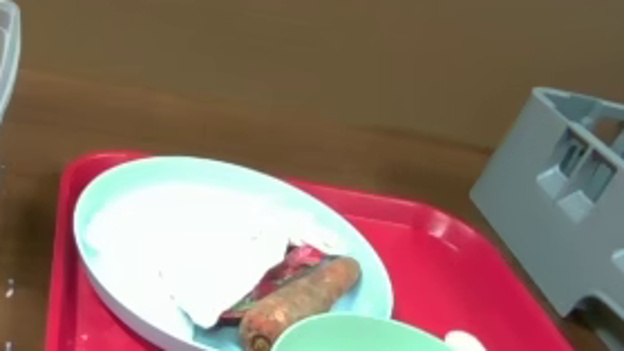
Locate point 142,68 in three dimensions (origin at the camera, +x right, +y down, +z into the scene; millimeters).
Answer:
(-146, -91, 604)

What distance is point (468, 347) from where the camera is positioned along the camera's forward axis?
1.406 feet

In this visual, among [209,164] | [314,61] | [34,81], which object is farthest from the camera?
[314,61]

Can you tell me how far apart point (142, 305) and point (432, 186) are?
32.5 cm

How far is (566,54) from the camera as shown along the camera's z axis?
710mm

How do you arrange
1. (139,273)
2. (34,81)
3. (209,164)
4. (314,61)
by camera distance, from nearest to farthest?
(139,273)
(209,164)
(34,81)
(314,61)

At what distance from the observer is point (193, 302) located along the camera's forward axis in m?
0.374

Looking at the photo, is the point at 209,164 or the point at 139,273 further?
the point at 209,164

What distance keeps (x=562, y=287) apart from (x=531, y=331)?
57 millimetres

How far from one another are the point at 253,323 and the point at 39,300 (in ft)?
0.355

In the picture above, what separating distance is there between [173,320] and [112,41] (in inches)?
12.11

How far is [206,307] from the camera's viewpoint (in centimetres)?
37.3

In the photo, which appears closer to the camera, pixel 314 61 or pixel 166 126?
pixel 166 126

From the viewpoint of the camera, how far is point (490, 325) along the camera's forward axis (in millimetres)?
468

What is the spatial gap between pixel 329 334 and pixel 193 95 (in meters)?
0.341

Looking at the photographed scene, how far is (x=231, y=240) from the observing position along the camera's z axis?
17.39 inches

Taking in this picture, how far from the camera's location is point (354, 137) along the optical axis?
66.1 cm

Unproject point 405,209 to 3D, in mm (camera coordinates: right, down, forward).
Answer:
(64, 24, 543)

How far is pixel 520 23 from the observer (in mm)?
681

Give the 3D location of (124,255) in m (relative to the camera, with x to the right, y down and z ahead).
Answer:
(-0.104, 0.044, 0.389)

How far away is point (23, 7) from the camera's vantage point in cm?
55.1

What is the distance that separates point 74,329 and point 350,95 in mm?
395

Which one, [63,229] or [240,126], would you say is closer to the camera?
[63,229]
